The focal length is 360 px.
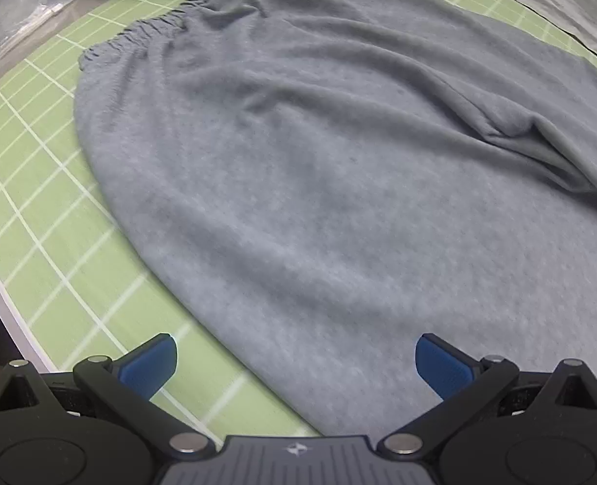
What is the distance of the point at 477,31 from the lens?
0.290 metres

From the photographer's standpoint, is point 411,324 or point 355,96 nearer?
point 411,324

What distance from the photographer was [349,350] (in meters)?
0.169

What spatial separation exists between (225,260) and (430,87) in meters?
0.190

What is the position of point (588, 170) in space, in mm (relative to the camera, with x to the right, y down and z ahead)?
(207, -52, 192)

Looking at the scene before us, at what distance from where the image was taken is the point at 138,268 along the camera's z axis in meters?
0.187

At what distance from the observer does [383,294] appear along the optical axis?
18.0 centimetres

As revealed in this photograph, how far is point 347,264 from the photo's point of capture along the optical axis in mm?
186

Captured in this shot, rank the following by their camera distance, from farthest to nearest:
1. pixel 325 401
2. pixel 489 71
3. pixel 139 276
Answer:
1. pixel 489 71
2. pixel 139 276
3. pixel 325 401

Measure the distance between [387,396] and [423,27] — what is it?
32.3 cm

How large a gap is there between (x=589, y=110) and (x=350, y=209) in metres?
0.318

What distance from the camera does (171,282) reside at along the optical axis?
18.1 centimetres

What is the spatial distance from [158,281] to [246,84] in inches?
5.53

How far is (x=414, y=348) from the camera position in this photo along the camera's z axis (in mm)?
169

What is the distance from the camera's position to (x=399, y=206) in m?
0.202

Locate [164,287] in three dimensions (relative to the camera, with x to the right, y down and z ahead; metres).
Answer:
(-0.072, 0.024, 0.184)

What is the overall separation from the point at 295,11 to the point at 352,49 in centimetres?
8.0

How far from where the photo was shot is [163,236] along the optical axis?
19.0 centimetres

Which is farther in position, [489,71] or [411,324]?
[489,71]

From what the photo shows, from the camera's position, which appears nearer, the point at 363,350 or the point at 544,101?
the point at 363,350

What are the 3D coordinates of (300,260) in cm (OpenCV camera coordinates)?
(0.1, 0.9, 18.5)

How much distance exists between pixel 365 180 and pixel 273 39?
0.155m

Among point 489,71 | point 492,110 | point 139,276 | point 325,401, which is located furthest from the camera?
point 489,71
